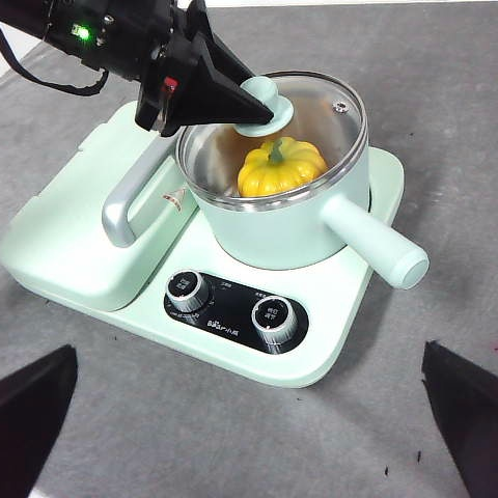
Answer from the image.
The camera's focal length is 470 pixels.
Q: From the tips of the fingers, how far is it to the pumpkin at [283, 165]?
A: 288 mm.
